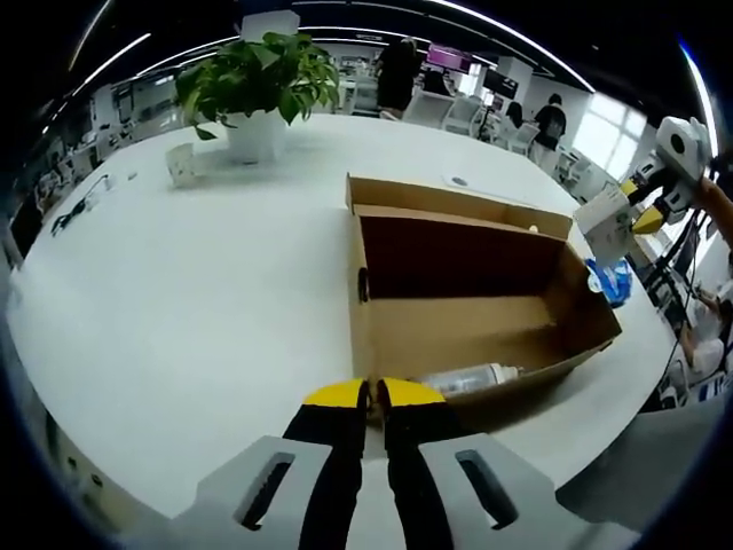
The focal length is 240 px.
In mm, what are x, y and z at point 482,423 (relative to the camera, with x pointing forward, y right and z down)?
(178, 101, 141)

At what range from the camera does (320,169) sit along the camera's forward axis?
45.7 centimetres

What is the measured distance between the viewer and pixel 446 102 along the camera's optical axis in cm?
163.9

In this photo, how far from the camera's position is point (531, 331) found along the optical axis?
0.25 metres

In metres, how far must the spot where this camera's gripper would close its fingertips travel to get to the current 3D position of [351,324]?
0.10

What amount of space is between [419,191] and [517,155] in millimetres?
1015

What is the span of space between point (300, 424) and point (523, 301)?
31.9 centimetres

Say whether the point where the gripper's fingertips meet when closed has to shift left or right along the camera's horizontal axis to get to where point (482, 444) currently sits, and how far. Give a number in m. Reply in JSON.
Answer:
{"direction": "right", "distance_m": 0.035}

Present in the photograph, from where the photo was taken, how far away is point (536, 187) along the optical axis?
2.185ft

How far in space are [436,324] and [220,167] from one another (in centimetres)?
54.3

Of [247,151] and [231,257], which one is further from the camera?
[247,151]

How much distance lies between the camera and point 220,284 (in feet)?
0.78

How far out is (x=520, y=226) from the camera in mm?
358

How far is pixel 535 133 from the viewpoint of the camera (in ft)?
7.42

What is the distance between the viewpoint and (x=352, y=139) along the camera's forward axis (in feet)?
2.05

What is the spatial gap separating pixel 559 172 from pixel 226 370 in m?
5.03

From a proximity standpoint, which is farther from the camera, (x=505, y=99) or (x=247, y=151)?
(x=505, y=99)

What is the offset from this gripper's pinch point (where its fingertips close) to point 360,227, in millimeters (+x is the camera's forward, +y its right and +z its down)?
(66, -9, -86)

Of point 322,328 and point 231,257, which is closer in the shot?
point 322,328

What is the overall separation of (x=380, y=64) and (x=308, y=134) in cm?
220.4

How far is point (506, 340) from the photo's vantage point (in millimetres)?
241

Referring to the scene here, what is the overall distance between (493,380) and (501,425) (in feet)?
0.18

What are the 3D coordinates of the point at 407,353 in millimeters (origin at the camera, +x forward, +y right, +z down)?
(219, 31, 77)

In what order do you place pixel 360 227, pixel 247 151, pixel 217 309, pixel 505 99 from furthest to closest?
1. pixel 505 99
2. pixel 247 151
3. pixel 217 309
4. pixel 360 227

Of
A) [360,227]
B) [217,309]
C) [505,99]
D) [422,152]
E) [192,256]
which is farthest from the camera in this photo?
[505,99]

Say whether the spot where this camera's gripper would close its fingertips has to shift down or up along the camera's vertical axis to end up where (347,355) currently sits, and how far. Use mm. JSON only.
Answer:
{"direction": "down", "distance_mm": 26}

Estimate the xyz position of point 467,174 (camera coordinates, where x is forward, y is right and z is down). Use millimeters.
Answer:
(569, 245, -256)
